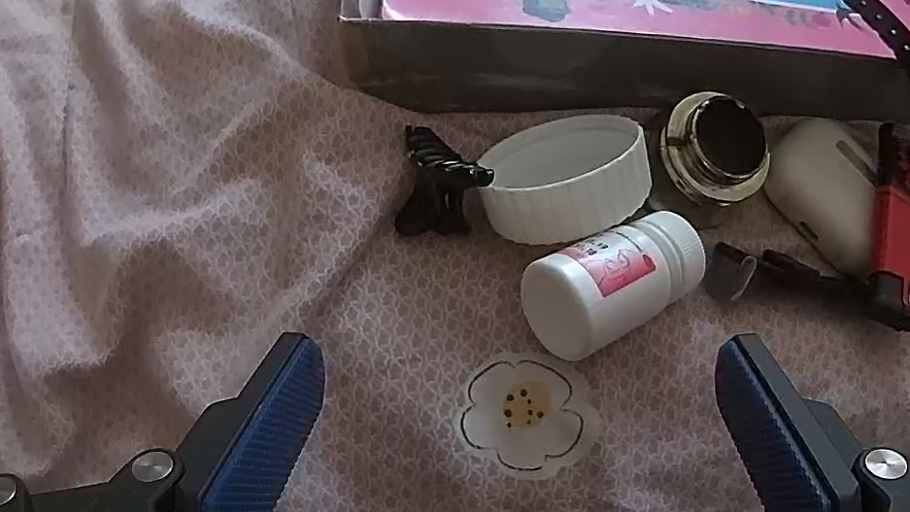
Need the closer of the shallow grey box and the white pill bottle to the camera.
the white pill bottle
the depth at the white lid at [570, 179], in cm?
approximately 15.9 cm
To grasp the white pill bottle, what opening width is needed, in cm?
approximately 2.6 cm
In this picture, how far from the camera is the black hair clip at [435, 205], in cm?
approximately 17.1 cm
